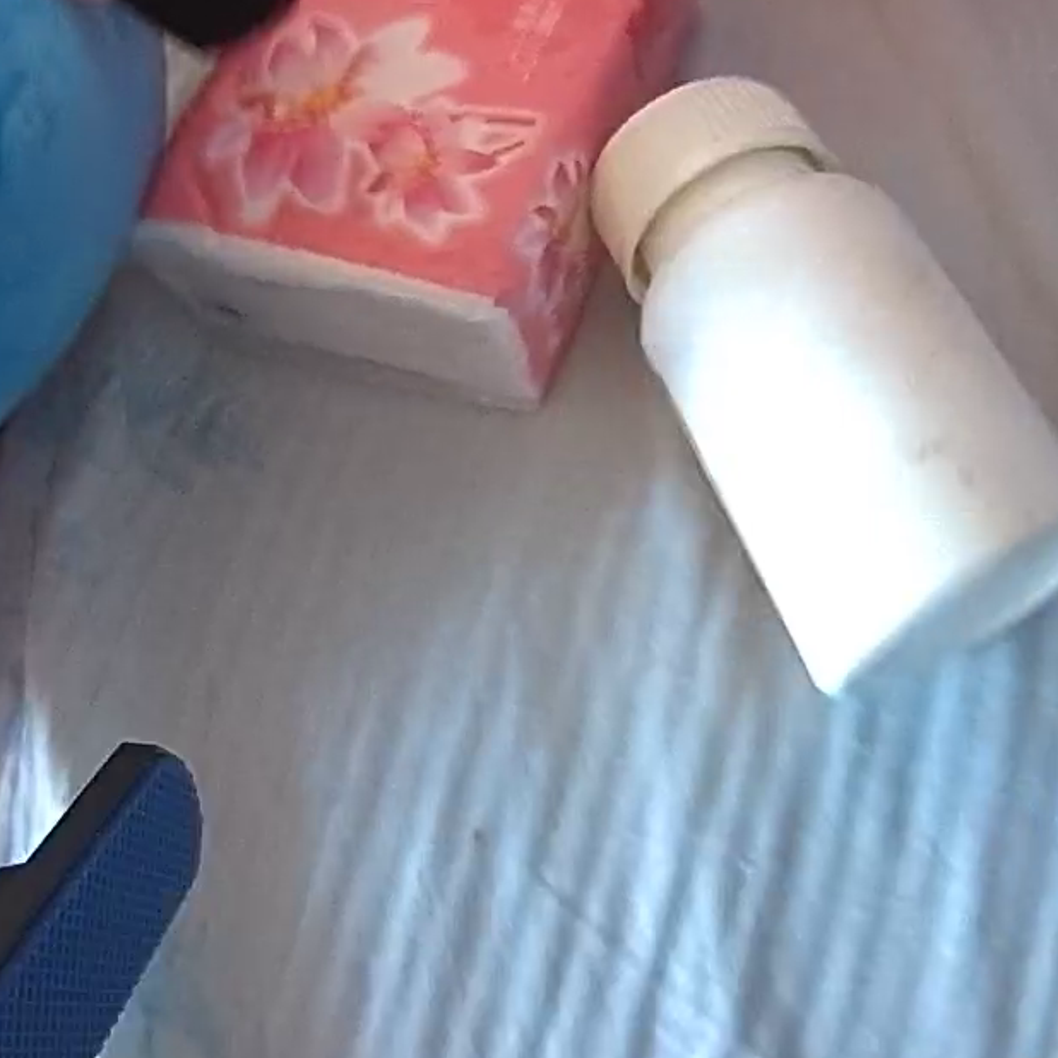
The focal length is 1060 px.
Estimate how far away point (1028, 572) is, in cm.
15.7
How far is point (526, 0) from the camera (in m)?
0.195
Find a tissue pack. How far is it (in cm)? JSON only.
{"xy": [435, 117], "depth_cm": 18.5}
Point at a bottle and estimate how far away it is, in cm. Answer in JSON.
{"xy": [838, 374], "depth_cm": 15.9}
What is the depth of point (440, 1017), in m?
0.162
